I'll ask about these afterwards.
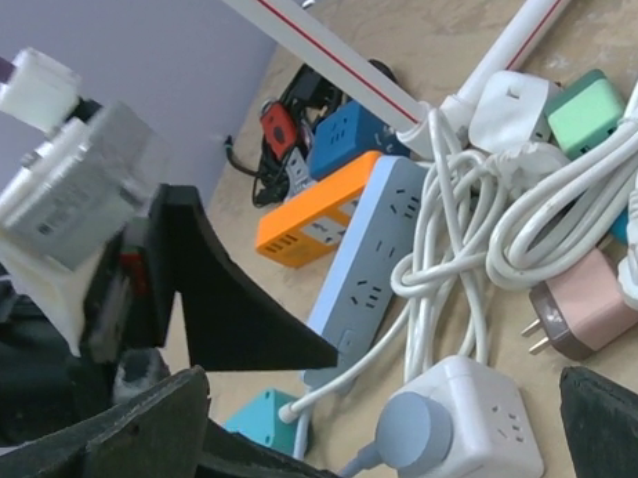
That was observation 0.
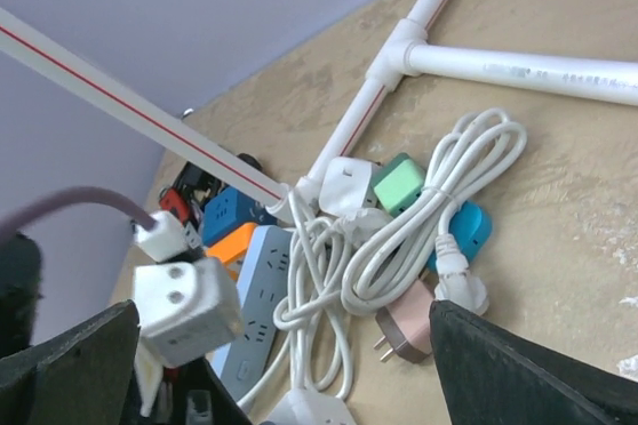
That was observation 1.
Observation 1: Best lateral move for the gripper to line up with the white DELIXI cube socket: left.
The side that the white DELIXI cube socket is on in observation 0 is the right.
